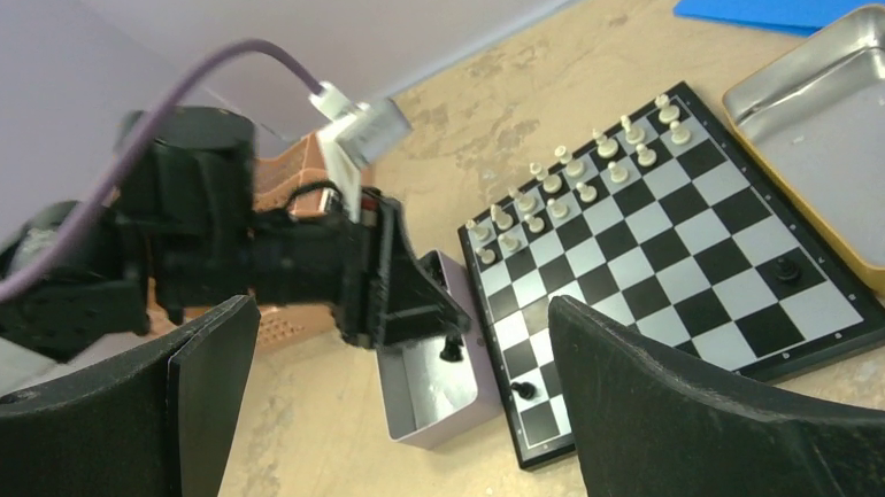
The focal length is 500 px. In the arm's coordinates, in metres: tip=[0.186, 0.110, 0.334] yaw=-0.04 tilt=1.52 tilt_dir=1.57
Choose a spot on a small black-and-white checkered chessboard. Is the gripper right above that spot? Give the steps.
Small black-and-white checkered chessboard: pixel (663, 251)
Where the gripper would land: (704, 469)
Offset right in the picture ~ 0.023 m, ignoring height (the point only appears left of the landing spot because of the viewpoint)
Offset up in the picture ~ 0.171 m
Picture right, in the arm's axes = (cos(yaw), sin(yaw)) = (cos(-0.04), sin(-0.04)) = (0.999, -0.040)
Picture up, in the arm's axes = (-sin(yaw), cos(yaw)) = (0.040, 0.999)
Move = offset right * picture right + offset up * picture up = 0.023 * (0.999, -0.040) + 0.171 * (0.040, 0.999) = (0.030, 0.170) m
Target = tip + move = (0.186, 0.110) + (0.030, 0.170) = (0.216, 0.280) m
Length of the move = sqrt(0.030**2 + 0.170**2) = 0.173 m
Lined up (within 0.02 m)? 0.173 >= 0.02, so no
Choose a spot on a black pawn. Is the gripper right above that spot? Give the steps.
Black pawn: pixel (524, 389)
Where the gripper would land: (704, 469)
Offset right in the picture ~ -0.125 m
Offset up in the picture ~ 0.086 m
Picture right, in the arm's axes = (cos(yaw), sin(yaw)) = (cos(-0.04), sin(-0.04)) = (0.999, -0.040)
Picture up, in the arm's axes = (-sin(yaw), cos(yaw)) = (0.040, 0.999)
Move = offset right * picture right + offset up * picture up = -0.125 * (0.999, -0.040) + 0.086 * (0.040, 0.999) = (-0.121, 0.091) m
Target = tip + move = (0.186, 0.110) + (-0.121, 0.091) = (0.065, 0.201) m
Length of the move = sqrt((-0.121)**2 + 0.091**2) = 0.151 m
Lined up (within 0.02 m)? 0.151 >= 0.02, so no
